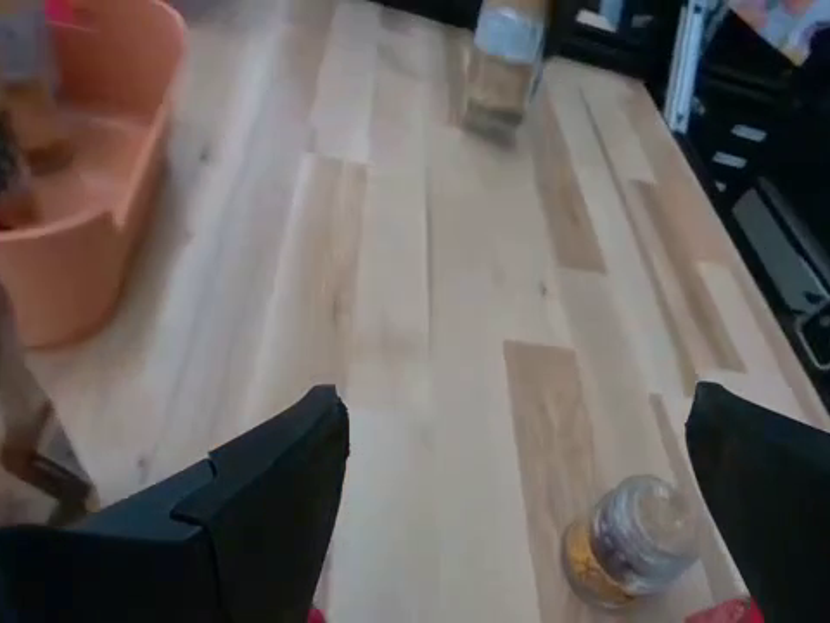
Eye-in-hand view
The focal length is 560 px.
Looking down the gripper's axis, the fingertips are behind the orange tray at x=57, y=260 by 4.0 inches.
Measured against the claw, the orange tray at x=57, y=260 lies left.
